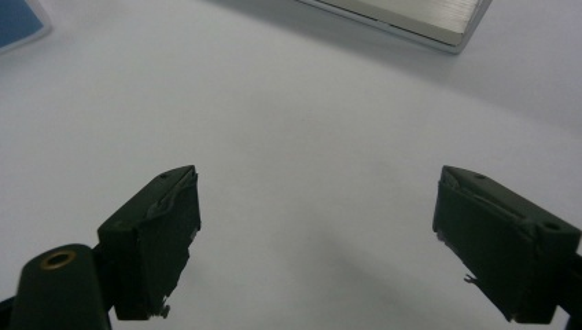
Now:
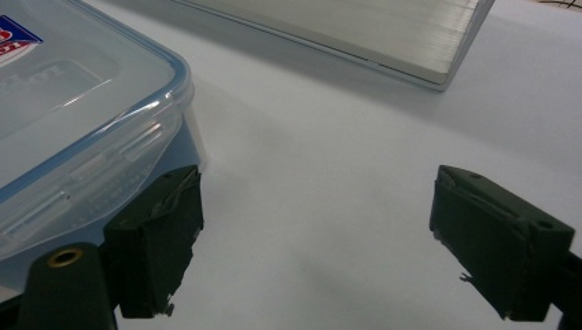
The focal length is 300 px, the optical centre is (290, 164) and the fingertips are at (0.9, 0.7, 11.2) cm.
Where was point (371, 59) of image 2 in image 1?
[381, 19]
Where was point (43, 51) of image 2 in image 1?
out of view
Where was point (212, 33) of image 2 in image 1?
out of view
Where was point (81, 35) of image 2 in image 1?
out of view
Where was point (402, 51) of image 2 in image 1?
[415, 10]
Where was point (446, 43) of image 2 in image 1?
[463, 1]
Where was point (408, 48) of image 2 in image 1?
[421, 6]
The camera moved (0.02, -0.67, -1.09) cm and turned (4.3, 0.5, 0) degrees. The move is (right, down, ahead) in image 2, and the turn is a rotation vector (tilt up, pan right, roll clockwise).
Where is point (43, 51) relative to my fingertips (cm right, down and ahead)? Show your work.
Match in image 1: out of view, so can't triangulate
Depth by eye ≈ 13.8 cm
Right of the camera ≈ -11.5 cm
Down from the camera ≈ -5.3 cm
Offset = (right, down, depth) - fingertips = (-11.5, -5.3, 13.8) - (0.9, 0.7, 11.2) = (-12.4, -6.0, 2.6) cm
Would the fingertips close on that exact spot? no
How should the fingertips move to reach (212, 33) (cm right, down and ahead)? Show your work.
Match in image 1: out of view, so can't triangulate
Depth by eye ≈ 28.3 cm
Right of the camera ≈ -7.5 cm
Down from the camera ≈ -12.5 cm
Offset = (right, down, depth) - fingertips = (-7.5, -12.5, 28.3) - (0.9, 0.7, 11.2) = (-8.4, -13.2, 17.1) cm
Would the fingertips close on that exact spot? no
